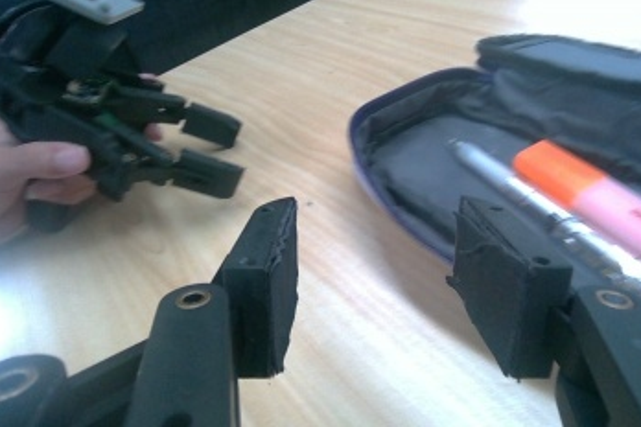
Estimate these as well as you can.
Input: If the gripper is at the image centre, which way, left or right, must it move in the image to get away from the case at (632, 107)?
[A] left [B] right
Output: A
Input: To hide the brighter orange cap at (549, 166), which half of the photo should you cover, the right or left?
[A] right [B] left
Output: A
